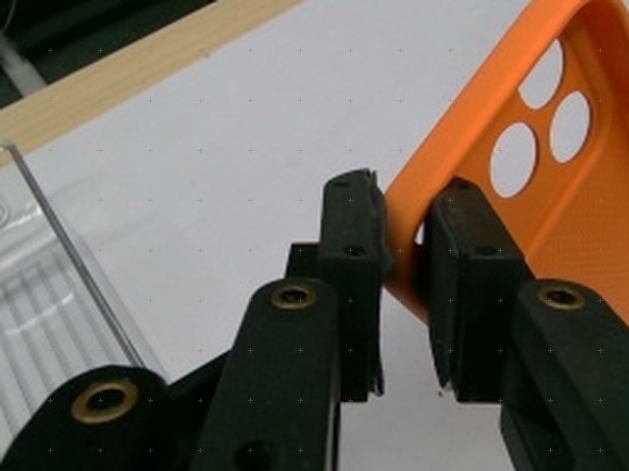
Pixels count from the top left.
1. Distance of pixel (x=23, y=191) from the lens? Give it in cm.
Around 35.2 centimeters.
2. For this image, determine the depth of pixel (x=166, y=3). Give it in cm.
Roughly 170.8 centimeters.
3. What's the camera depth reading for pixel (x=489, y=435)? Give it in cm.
Roughly 22.5 centimeters from the viewpoint.
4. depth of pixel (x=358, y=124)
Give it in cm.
It's 35.1 centimeters away.
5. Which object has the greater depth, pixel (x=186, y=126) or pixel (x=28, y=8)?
Looks like pixel (x=28, y=8).
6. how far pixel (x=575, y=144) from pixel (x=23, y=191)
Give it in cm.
About 34.9 centimeters, straight-line.
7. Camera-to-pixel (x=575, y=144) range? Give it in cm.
It's 31.8 centimeters away.
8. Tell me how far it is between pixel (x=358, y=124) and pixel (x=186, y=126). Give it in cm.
Approximately 11.8 centimeters.
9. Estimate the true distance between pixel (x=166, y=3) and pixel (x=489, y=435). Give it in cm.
About 178.0 centimeters, straight-line.
